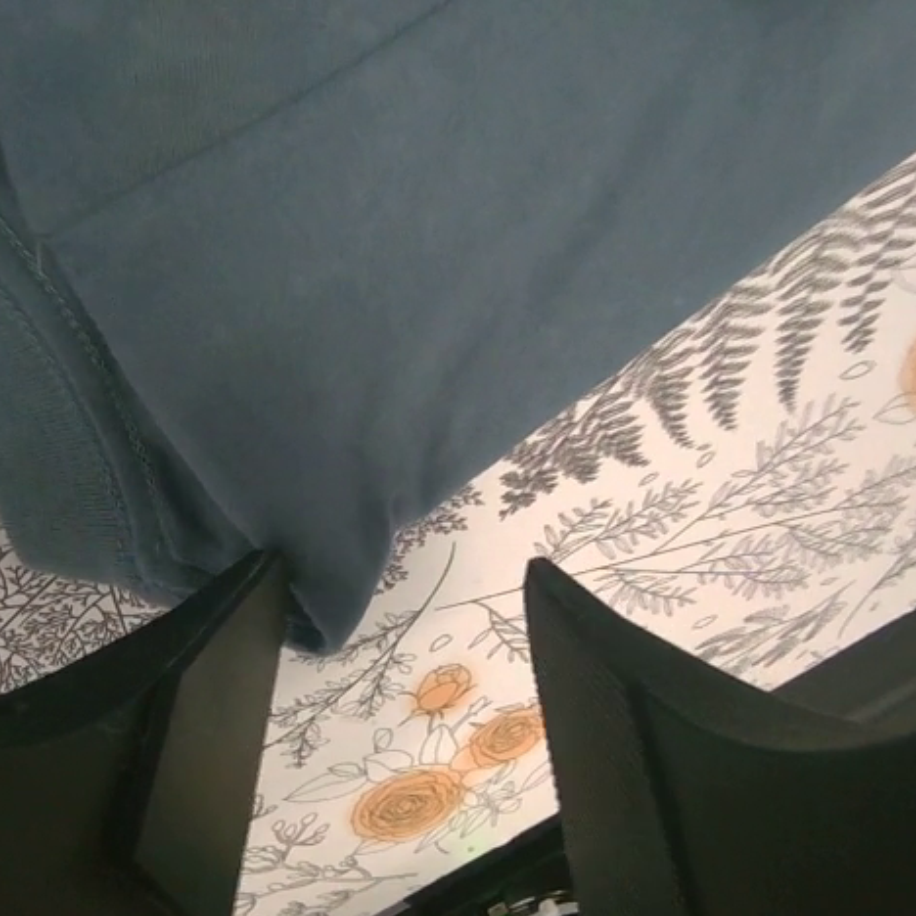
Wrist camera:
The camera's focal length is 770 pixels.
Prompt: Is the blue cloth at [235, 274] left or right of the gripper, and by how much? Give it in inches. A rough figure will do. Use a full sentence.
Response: Taken left-right from the claw, the blue cloth at [235, 274] is located 1 inch to the left.

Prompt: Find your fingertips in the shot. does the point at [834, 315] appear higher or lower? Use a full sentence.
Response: The point at [834, 315] is higher in the shot.

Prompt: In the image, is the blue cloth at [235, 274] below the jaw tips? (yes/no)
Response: No.

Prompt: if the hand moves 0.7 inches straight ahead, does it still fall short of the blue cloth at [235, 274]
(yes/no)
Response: yes

